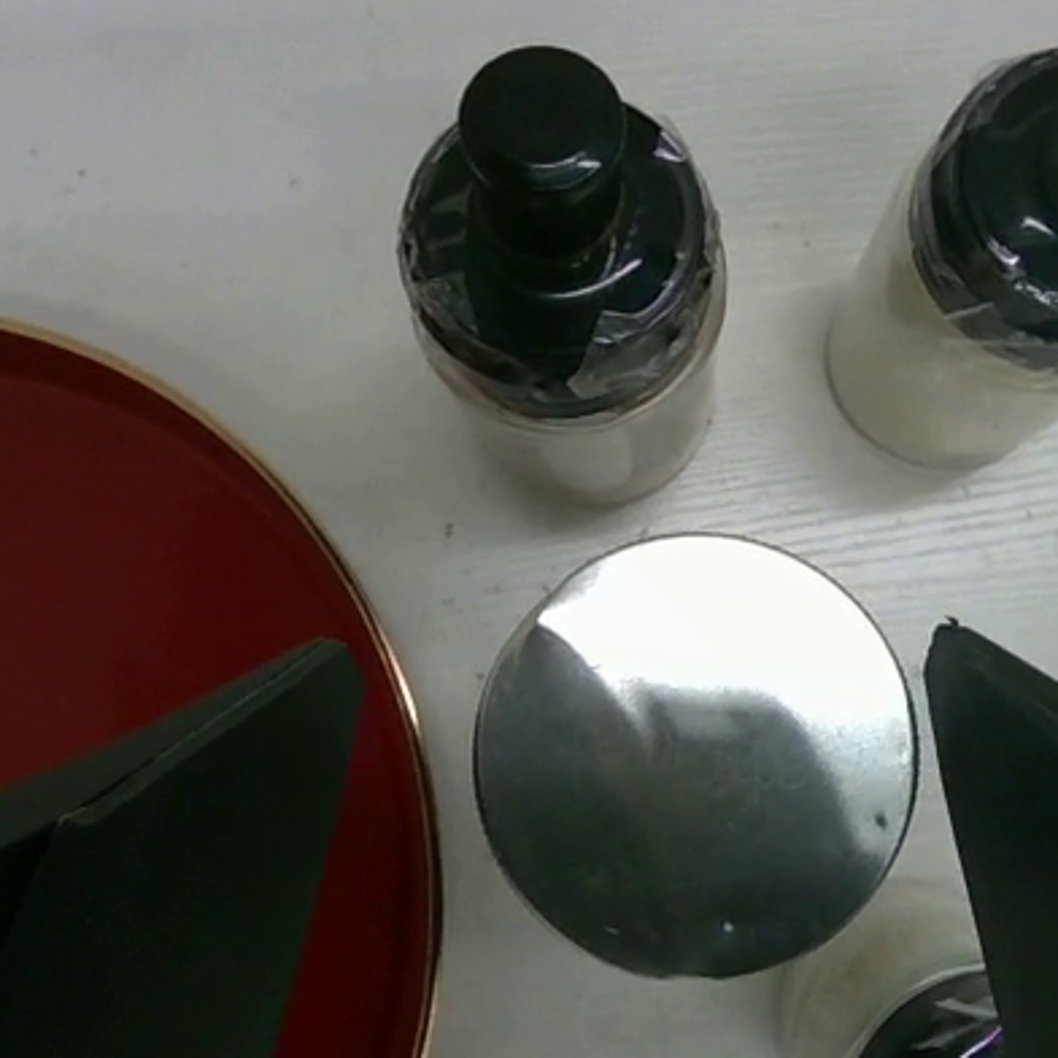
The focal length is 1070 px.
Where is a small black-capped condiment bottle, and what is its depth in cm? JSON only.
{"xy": [557, 228], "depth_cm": 16.6}
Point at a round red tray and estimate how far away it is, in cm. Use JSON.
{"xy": [49, 554], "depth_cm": 28.2}
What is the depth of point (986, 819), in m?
0.123
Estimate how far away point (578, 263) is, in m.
0.177
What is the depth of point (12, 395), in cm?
28.7
